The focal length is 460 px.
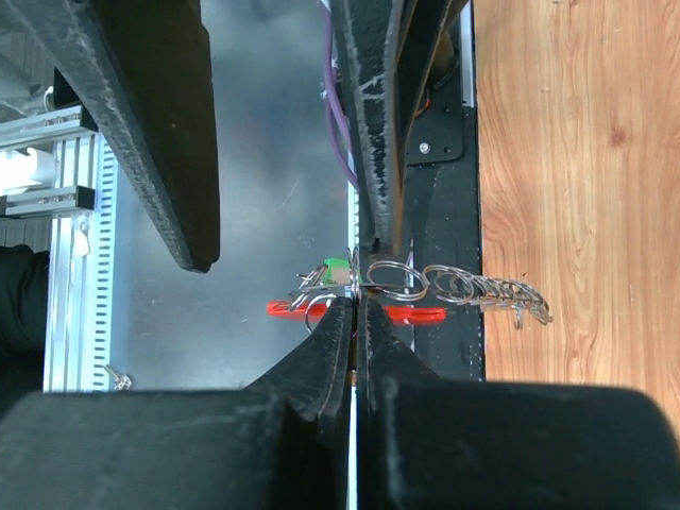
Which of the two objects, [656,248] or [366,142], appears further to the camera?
[656,248]

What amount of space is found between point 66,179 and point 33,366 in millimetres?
394

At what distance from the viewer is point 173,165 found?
9.6cm

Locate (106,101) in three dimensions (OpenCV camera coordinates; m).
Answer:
(-0.042, -0.028, 0.083)

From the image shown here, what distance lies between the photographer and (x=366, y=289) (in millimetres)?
146

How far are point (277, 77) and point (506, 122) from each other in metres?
0.260

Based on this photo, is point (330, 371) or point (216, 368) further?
point (216, 368)

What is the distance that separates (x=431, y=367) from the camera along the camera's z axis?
421mm

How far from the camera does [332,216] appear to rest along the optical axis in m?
0.476

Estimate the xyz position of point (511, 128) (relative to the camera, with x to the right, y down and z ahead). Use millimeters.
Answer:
(157, -116, 411)

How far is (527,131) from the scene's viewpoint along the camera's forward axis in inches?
15.96

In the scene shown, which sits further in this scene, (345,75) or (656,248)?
(656,248)

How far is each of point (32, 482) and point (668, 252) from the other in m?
0.429

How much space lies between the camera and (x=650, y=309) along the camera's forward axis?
1.165 feet

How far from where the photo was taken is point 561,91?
1.297ft

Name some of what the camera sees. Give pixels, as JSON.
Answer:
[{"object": "keyring", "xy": [408, 281]}, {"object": "red tag", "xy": [398, 312]}]

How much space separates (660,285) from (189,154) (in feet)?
1.266

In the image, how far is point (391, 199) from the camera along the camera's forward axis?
88 mm
